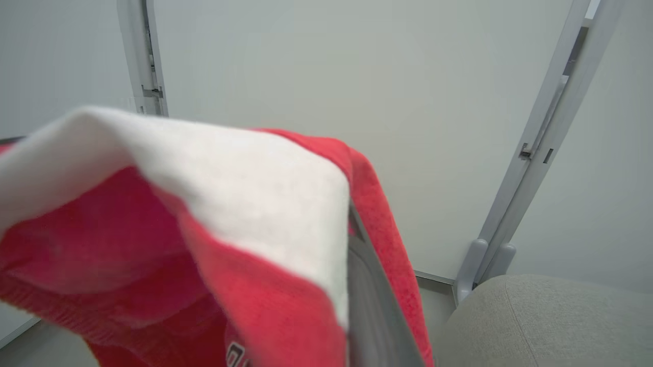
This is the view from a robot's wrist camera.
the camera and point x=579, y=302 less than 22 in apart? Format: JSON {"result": true}
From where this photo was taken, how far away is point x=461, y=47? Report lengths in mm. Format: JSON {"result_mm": 508}
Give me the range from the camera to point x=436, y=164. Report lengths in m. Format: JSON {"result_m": 0.611}
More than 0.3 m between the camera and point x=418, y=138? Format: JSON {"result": true}
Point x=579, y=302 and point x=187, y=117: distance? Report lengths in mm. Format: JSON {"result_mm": 928}
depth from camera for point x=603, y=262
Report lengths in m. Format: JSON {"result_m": 0.587}
